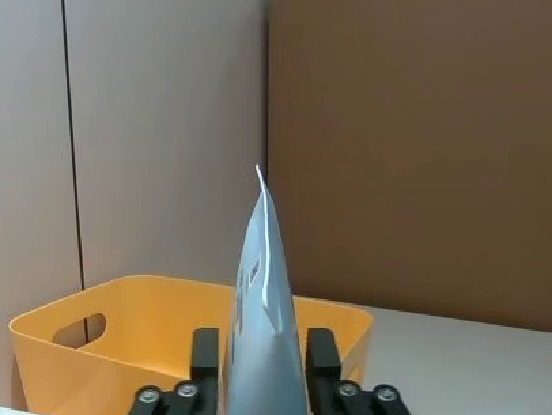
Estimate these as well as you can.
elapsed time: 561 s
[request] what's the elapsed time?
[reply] The elapsed time is 561 s.
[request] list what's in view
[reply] light blue pouch, yellow bin, black gripper fingers, white table, brown panel, grey wall panels
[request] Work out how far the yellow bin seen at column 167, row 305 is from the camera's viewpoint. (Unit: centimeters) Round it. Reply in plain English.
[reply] The camera is separated from the yellow bin seen at column 167, row 305 by 61 cm.
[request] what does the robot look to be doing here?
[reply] probably moving a held pouch to or from a bin
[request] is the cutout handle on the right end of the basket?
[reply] no, it's on the left end
